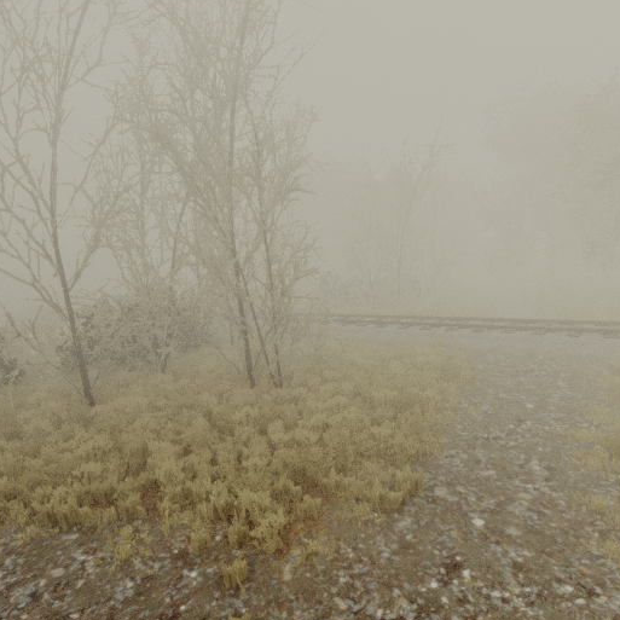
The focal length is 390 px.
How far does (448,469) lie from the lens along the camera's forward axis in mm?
7127

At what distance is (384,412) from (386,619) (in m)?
5.16

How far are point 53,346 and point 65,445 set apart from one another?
44.0 feet

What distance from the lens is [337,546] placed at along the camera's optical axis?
5405mm

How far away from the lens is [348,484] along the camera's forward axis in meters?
6.59

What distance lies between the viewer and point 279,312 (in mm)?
11197

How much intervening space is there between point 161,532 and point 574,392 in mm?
10374

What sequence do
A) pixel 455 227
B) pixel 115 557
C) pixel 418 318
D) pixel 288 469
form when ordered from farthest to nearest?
1. pixel 455 227
2. pixel 418 318
3. pixel 288 469
4. pixel 115 557

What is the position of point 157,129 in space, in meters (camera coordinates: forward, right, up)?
(10.56, -4.15, 4.89)

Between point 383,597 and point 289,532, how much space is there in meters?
1.69

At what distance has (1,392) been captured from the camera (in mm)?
12531

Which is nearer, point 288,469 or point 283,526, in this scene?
point 283,526

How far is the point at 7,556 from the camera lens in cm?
564

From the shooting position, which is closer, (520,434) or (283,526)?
(283,526)

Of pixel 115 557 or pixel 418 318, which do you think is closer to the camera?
pixel 115 557

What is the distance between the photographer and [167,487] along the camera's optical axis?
22.3 feet

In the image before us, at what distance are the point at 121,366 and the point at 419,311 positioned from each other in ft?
53.1

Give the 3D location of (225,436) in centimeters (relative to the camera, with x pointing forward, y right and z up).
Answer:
(883, -195, -294)

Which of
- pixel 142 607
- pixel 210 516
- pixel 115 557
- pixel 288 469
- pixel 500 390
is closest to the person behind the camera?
pixel 142 607

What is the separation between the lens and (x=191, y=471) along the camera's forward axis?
297 inches

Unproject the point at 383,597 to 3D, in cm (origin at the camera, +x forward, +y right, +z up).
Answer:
(455, 88, -343)
